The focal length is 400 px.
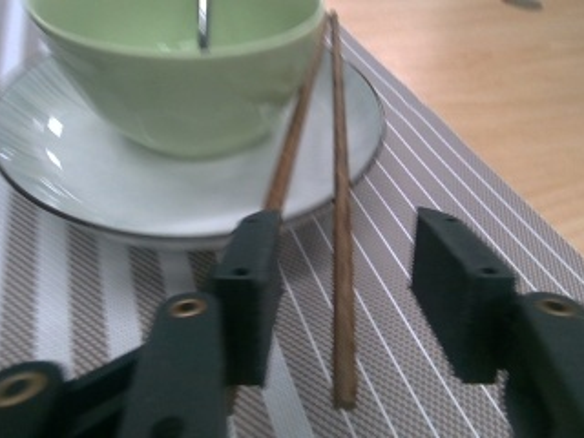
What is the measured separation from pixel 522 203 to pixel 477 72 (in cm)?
15.0

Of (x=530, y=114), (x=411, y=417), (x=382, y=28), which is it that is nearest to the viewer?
(x=411, y=417)

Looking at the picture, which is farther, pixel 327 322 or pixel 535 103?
pixel 535 103

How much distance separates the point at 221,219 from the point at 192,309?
10.6cm

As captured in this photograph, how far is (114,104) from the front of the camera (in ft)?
0.513

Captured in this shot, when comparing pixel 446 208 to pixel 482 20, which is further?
pixel 482 20

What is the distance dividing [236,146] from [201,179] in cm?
2.3

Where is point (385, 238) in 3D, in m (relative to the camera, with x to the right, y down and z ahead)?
(0.044, 0.009, 0.184)

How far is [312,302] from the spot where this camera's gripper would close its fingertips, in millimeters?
53

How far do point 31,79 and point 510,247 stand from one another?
248mm

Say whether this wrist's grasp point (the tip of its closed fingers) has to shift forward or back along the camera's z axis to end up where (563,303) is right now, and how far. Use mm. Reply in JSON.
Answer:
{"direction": "back", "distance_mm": 46}

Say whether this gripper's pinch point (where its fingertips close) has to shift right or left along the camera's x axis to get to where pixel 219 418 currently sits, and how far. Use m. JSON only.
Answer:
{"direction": "left", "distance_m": 0.023}

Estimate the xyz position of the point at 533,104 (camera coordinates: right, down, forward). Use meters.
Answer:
(0.176, -0.083, 0.280)

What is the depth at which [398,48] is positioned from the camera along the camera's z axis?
32.5 centimetres

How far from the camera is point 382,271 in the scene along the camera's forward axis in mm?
171

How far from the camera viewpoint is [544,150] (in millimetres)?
243

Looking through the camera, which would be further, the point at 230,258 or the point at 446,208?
the point at 446,208

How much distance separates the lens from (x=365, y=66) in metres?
0.299

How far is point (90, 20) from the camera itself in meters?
0.190

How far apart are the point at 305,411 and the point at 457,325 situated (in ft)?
0.243

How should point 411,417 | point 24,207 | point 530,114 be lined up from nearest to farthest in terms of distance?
1. point 411,417
2. point 24,207
3. point 530,114

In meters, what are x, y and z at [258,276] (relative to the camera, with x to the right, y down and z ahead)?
(-0.006, 0.011, 0.073)

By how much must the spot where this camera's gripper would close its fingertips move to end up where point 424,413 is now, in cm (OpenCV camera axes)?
(3.1, 5.9, 1.9)

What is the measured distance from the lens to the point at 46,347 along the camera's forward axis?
0.457 ft

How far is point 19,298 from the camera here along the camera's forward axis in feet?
0.496

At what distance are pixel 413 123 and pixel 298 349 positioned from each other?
17.0cm

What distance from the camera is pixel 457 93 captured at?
0.282 meters
